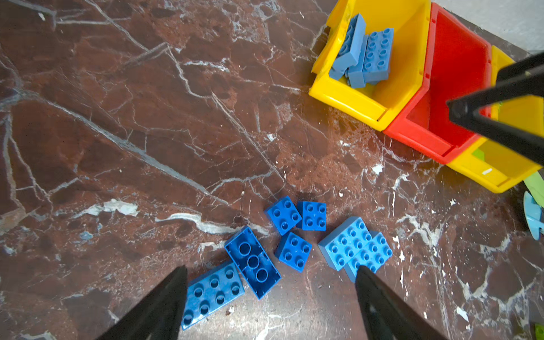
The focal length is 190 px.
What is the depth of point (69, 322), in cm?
17.4
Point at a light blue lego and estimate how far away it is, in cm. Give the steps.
Pixel: (344, 242)
Edge pixels: (325, 259), (365, 225)
Size in pixels = sqrt((365 - 325)^2 + (259 - 225)^2) = 52 px
Real size: about 6.5 cm
Distance from the camera = focal length * real size / size in pixels = 190 * 6.5 / 52 = 23.8 cm
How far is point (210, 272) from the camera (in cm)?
20.0
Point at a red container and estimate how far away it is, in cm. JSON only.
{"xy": [458, 58], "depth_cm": 31.6}
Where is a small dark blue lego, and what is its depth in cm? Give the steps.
Pixel: (244, 249)
Edge pixels: (235, 235), (270, 288)
Size in pixels = sqrt((270 - 235)^2 + (288 - 235)^2) = 64 px
Real size: about 6.5 cm
Distance from the camera = focal length * real size / size in pixels = 190 * 6.5 / 64 = 19.3 cm
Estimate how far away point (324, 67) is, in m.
0.231
